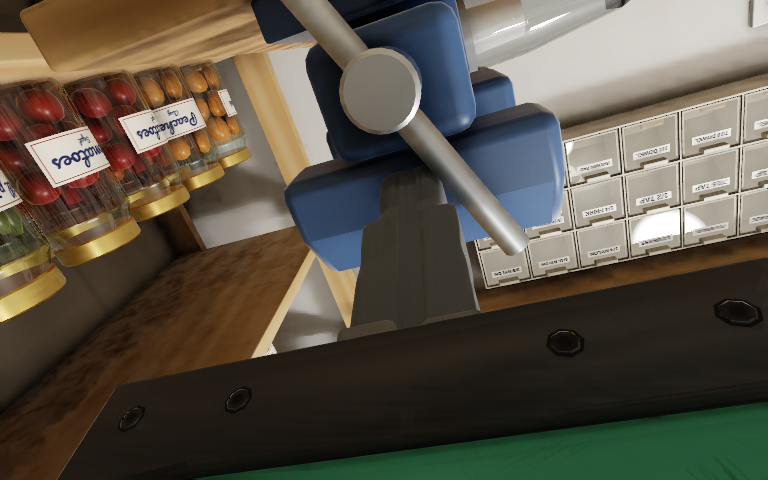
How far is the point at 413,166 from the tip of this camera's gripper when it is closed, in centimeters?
1.2

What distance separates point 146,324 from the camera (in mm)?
651

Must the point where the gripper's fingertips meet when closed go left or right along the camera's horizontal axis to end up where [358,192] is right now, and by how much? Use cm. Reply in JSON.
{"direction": "left", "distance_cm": 2.1}

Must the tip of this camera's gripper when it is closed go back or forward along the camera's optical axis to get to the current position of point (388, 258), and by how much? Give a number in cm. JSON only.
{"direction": "back", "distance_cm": 4.5}

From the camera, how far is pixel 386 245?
0.11 m

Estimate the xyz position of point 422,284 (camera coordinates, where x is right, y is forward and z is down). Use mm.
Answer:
(9, 94, 10)

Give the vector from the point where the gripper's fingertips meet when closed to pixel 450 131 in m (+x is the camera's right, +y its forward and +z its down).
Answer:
(0.013, 0.001, -0.023)

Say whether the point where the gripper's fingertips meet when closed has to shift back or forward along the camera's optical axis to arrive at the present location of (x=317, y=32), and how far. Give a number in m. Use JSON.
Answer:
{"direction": "back", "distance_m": 0.032}

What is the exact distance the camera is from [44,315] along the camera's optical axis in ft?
2.04

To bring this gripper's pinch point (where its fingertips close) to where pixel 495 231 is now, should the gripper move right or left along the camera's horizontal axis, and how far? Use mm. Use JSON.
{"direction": "right", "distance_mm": 26}

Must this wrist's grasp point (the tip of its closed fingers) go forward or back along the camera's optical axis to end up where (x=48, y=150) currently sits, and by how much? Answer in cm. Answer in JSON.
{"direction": "forward", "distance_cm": 20.7}

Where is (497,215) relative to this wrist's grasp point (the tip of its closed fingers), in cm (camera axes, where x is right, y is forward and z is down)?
(2.6, -1.3, 0.9)

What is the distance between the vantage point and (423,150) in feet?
0.43

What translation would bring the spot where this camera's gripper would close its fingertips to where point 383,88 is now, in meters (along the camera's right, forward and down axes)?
(-0.011, -0.032, -0.026)

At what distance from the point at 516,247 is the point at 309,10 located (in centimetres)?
9.7

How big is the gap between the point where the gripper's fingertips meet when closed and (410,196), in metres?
0.02

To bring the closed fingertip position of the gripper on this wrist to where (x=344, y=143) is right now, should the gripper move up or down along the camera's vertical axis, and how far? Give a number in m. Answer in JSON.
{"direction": "up", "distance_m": 0.019}

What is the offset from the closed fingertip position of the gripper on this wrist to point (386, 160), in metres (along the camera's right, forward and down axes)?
(-0.010, 0.008, -0.013)
